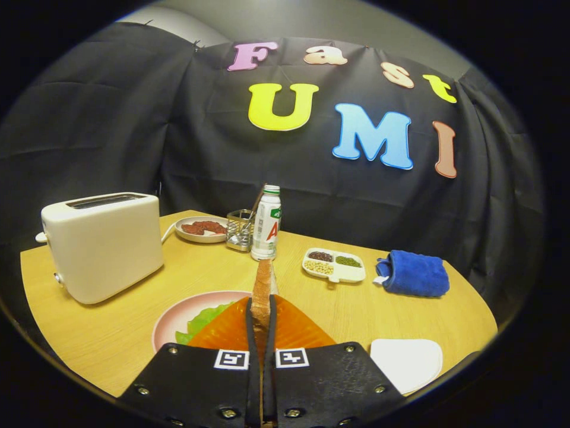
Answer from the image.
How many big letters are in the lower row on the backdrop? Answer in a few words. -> Three letters
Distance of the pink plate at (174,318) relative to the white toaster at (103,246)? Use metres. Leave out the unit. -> 0.162
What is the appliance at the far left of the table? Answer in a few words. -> A white toaster
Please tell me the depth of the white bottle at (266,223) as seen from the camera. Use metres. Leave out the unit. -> 0.446
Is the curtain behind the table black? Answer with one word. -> Yes
